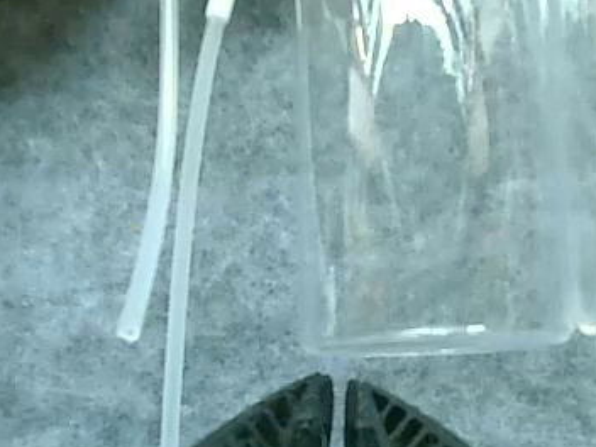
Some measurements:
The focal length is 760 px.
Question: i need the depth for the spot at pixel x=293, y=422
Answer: 11.0 centimeters

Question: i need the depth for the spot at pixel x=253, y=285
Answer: 14.2 centimeters

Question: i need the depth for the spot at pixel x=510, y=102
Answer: 14.1 centimeters

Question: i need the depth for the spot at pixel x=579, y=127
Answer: 13.8 centimeters

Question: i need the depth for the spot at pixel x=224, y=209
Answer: 14.5 centimeters

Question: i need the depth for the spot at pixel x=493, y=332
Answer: 13.4 centimeters

